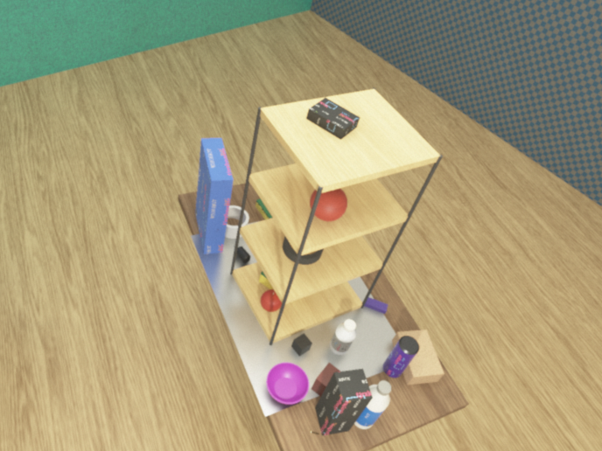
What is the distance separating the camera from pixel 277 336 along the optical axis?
4.424 feet

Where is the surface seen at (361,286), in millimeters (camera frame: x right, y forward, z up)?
(181, 1538, -181)

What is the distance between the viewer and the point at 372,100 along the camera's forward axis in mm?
1164

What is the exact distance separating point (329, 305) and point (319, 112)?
1.998 feet

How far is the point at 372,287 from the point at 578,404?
1680mm

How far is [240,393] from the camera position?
2155mm

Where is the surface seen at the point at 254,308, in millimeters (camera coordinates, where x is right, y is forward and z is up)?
(-127, 1391, -223)

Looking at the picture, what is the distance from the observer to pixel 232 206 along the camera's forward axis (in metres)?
1.58

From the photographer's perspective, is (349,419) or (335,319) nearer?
(349,419)

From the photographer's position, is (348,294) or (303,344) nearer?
(303,344)

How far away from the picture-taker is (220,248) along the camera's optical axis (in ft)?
4.92

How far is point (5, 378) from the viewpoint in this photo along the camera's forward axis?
200.2cm

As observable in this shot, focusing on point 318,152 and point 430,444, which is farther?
point 430,444

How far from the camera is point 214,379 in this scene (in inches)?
85.56

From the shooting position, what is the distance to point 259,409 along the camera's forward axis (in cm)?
212.7

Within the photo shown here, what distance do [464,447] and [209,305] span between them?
127.2 cm

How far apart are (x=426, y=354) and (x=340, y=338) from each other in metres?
0.24

